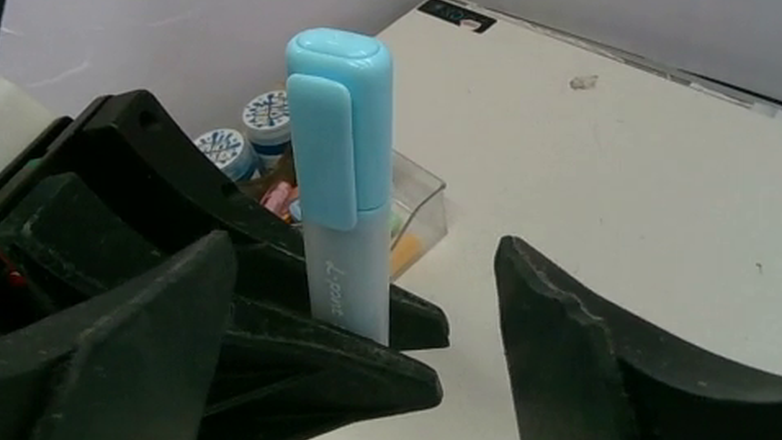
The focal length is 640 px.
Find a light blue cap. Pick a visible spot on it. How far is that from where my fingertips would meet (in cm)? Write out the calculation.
Where the fingertips would meet: pixel (362, 252), depth ≈ 14.9 cm
Light blue cap: pixel (341, 72), depth ≈ 12.8 cm
Forward = object depth − fingertip depth = 12.8 − 14.9 = -2.1 cm
Right of the fingertips ≈ -0.3 cm
Down from the fingertips ≈ -3.8 cm
Distance = √(forward² + right² + down²) = √((-2.1)² + (-0.3)² + (-3.8)²) = 4.4 cm
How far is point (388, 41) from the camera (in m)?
0.802
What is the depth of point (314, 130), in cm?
13.5
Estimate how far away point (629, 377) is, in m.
0.073
